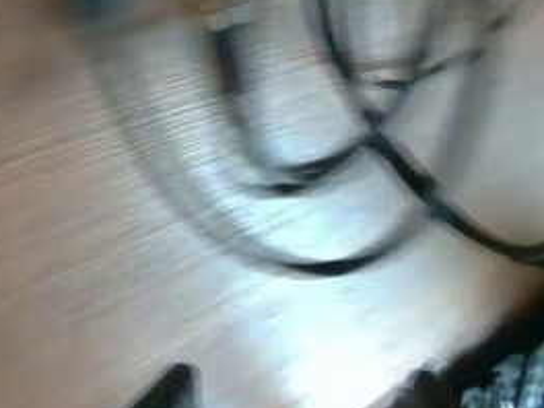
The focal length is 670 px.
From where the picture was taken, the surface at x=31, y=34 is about 18.2 cm away.
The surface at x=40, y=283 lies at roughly 22.2 cm from the camera.
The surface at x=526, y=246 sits 43.2 cm from the camera.
